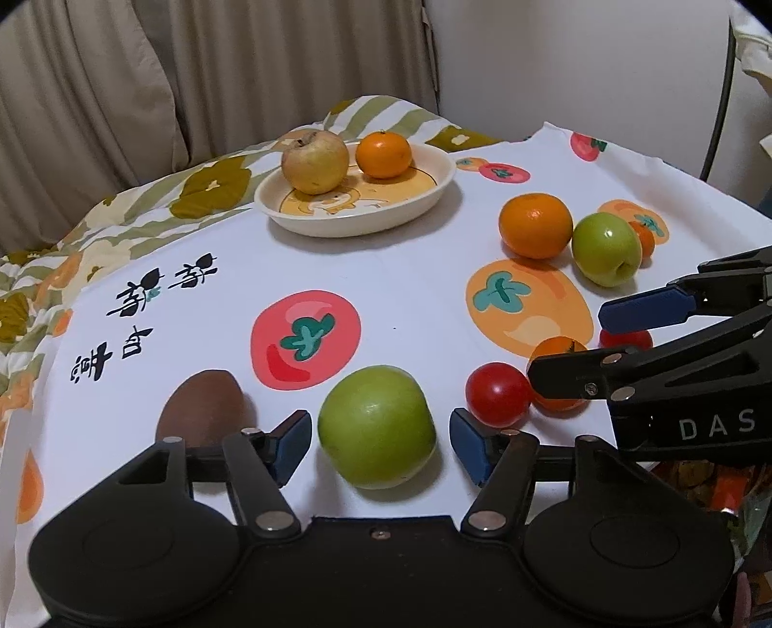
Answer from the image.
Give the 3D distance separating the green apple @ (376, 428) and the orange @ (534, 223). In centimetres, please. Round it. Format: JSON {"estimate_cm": 19}
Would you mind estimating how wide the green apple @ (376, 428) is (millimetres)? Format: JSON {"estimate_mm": 43}
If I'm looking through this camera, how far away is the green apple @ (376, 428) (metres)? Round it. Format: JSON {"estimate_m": 0.13}
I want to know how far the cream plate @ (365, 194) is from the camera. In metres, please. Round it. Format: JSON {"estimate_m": 0.35}
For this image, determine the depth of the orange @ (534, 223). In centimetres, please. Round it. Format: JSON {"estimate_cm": 23}
